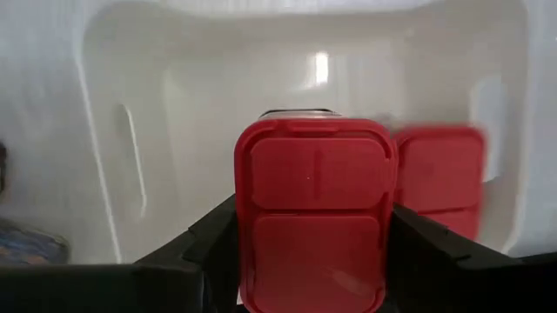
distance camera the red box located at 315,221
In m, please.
0.081 metres

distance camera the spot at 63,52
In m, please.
0.177 metres

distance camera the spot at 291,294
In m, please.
0.086 metres

